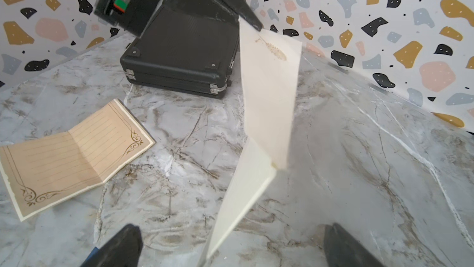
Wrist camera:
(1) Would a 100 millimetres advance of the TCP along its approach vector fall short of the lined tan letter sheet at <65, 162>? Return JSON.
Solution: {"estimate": true}
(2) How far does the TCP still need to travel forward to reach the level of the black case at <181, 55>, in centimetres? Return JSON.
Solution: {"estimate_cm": 35.2}
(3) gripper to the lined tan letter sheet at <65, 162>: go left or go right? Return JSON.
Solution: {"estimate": "left"}
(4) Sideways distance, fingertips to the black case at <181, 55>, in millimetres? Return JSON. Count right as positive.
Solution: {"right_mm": -105}
